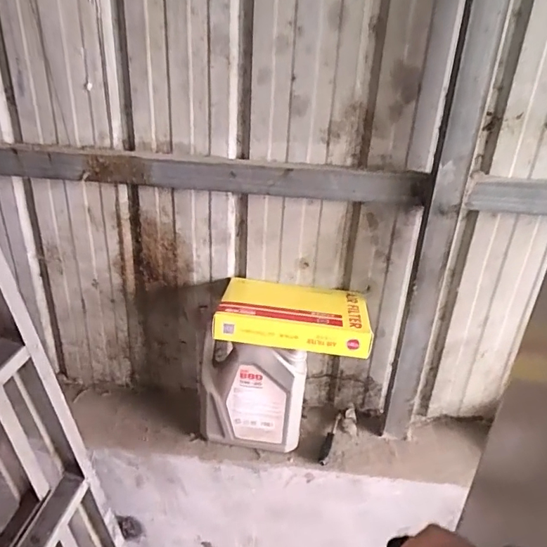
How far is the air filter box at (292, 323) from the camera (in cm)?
90.3
